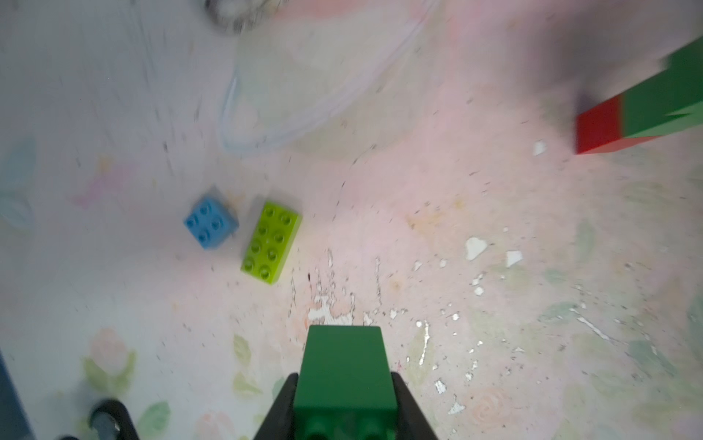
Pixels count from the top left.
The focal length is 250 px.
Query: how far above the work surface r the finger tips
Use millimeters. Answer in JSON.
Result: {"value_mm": 134}
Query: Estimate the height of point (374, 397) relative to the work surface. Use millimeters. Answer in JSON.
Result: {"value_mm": 155}
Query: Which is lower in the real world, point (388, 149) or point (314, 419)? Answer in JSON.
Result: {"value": "point (388, 149)"}
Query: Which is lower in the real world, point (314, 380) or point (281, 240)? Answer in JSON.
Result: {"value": "point (281, 240)"}
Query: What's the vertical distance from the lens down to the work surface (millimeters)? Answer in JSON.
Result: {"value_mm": 227}
